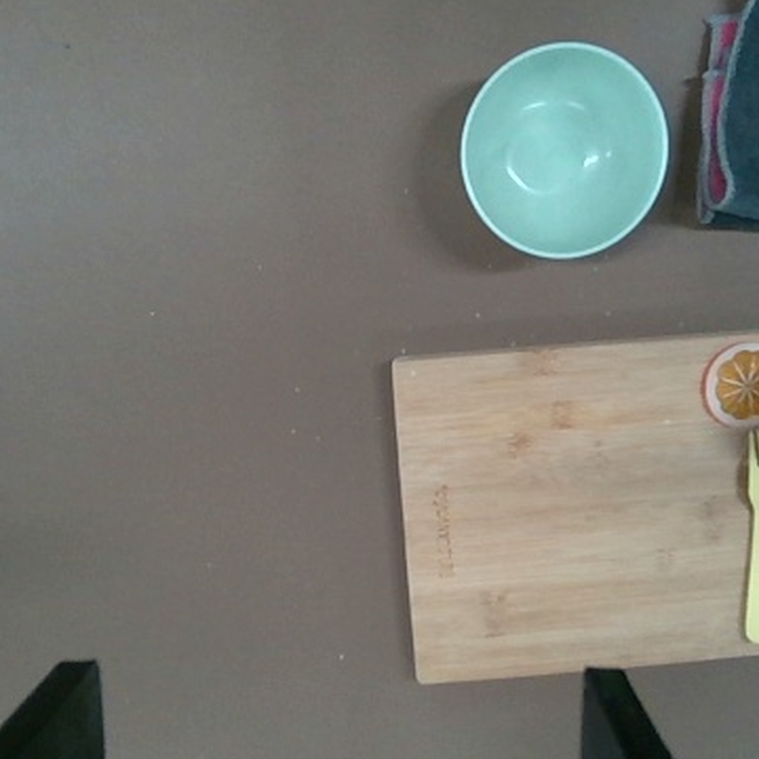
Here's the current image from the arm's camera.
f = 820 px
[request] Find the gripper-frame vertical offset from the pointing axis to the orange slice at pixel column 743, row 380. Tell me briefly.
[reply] Should be 22 mm up.
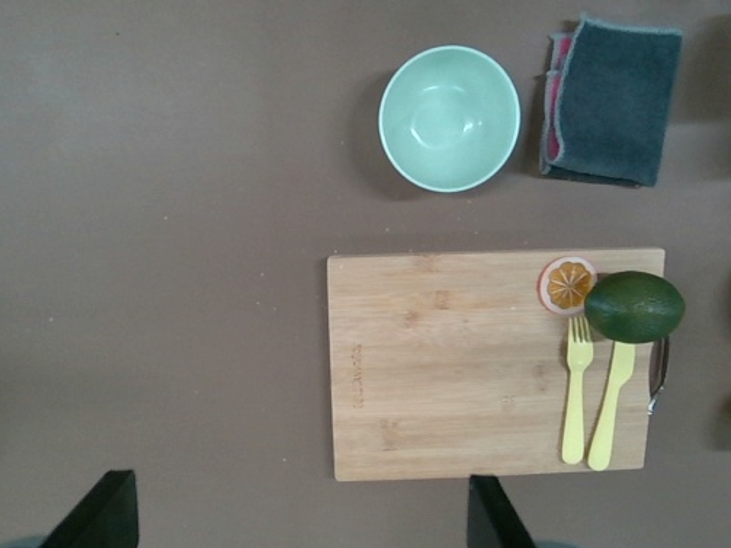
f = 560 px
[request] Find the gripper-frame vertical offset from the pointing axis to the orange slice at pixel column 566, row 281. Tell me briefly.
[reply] Should be 17 mm up.
